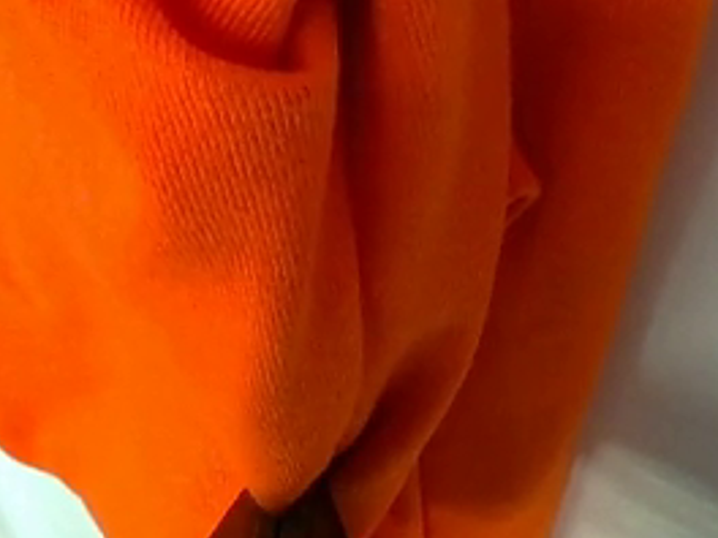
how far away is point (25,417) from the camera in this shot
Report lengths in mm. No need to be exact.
179 mm
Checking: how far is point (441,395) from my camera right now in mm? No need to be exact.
132 mm
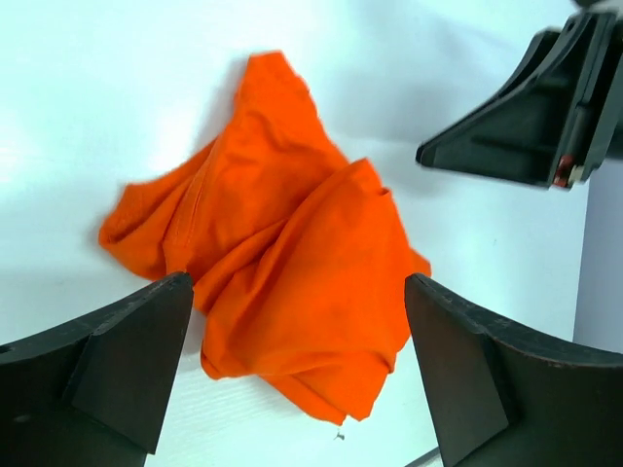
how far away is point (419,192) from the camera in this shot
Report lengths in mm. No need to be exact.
374 mm
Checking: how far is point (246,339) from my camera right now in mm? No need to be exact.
227 mm
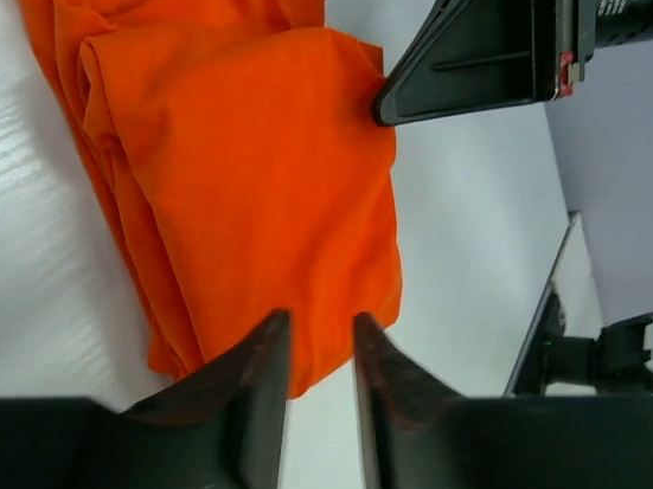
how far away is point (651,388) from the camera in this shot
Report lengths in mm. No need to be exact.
481 mm
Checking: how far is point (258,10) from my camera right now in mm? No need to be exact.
237 mm
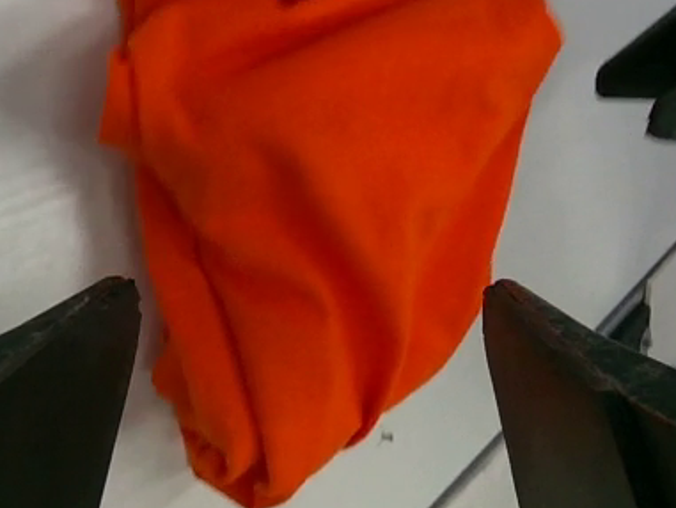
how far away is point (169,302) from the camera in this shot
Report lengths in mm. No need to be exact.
204 mm
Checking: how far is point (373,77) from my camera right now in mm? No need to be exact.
197 mm
